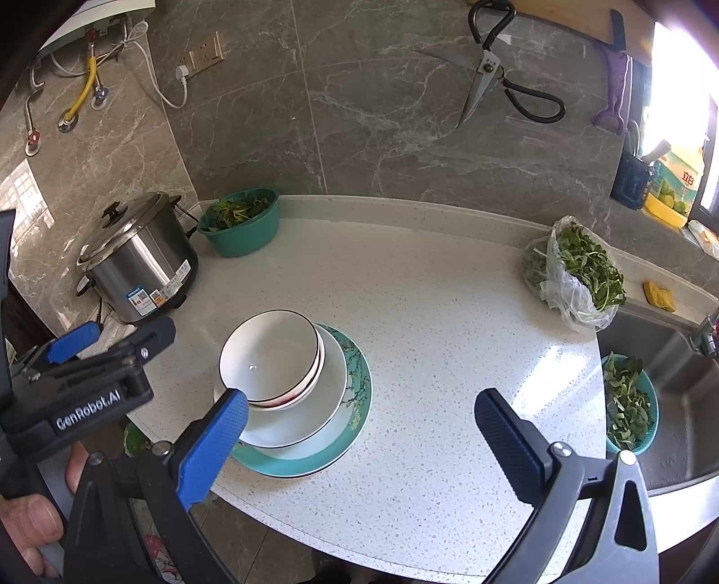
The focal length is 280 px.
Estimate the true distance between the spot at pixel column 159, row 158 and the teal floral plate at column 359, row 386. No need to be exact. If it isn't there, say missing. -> They're about 79 cm apart.
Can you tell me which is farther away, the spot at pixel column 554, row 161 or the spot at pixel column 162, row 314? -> The spot at pixel column 162, row 314 is deeper.
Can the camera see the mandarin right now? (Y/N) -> N
